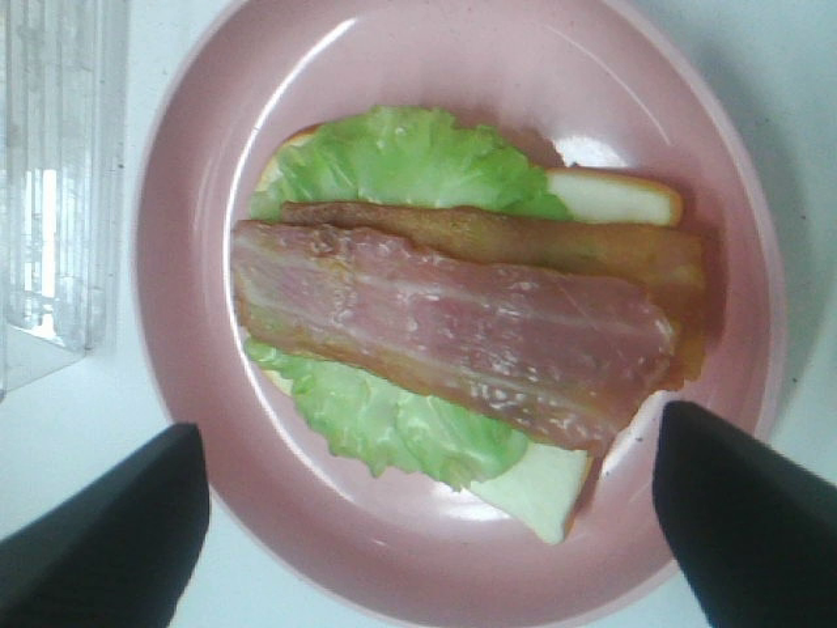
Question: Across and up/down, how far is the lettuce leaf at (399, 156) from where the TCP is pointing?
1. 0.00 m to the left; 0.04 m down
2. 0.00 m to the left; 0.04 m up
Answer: 2. 0.00 m to the left; 0.04 m up

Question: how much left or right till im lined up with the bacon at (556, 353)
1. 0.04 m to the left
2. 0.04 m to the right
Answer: 2. 0.04 m to the right

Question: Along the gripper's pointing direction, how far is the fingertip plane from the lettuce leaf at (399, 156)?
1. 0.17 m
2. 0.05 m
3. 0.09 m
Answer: 3. 0.09 m

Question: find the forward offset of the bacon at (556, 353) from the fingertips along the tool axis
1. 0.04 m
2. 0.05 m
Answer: 2. 0.05 m

